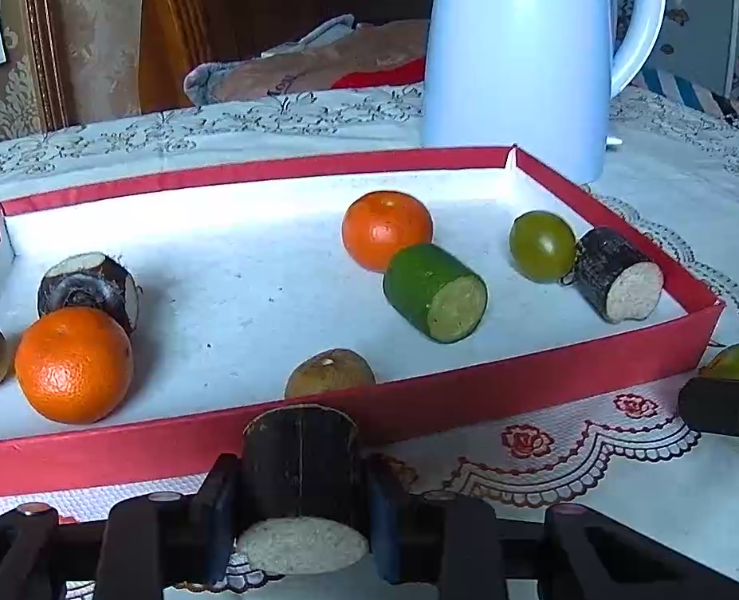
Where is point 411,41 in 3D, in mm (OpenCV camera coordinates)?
(130, -717, 1551)

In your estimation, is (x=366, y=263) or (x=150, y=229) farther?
(x=150, y=229)

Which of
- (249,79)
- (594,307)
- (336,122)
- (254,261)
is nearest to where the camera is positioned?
(594,307)

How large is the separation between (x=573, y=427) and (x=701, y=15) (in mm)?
3571

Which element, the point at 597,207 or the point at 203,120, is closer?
the point at 597,207

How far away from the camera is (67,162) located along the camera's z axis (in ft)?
1.45

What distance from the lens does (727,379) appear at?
175mm

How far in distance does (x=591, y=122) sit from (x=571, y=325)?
8.82 inches

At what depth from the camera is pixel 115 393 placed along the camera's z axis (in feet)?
0.62

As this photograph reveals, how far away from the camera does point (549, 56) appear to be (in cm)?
37.8

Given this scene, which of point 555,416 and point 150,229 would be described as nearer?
point 555,416

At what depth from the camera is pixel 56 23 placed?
2.999ft

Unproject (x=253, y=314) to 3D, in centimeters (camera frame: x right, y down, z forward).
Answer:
(-5.1, 0.6, 25.7)

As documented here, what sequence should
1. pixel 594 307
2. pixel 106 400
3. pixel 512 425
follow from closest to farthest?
pixel 106 400, pixel 512 425, pixel 594 307

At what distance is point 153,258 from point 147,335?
0.07m

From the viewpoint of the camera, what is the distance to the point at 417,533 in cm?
10.1

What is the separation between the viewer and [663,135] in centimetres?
56.2

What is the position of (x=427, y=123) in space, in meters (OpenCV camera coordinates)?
(0.047, -0.137, 0.451)

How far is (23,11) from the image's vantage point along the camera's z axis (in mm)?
801

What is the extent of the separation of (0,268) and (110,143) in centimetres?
25.0

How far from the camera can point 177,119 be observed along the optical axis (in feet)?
1.78

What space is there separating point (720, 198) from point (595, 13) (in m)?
0.17

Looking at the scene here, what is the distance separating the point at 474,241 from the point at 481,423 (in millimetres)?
138
